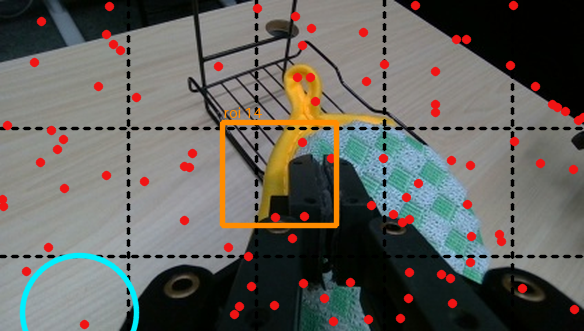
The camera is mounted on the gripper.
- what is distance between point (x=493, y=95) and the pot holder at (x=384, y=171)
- 38.9 cm
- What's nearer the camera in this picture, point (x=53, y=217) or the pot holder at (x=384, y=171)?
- the pot holder at (x=384, y=171)
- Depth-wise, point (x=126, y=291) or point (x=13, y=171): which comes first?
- point (x=126, y=291)
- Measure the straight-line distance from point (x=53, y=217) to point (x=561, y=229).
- 47.8 cm
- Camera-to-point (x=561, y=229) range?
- 30.7 cm
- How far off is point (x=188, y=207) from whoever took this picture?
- 26.2 cm
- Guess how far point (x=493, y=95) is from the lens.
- 42.3 cm
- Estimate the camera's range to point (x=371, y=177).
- 13.6 cm
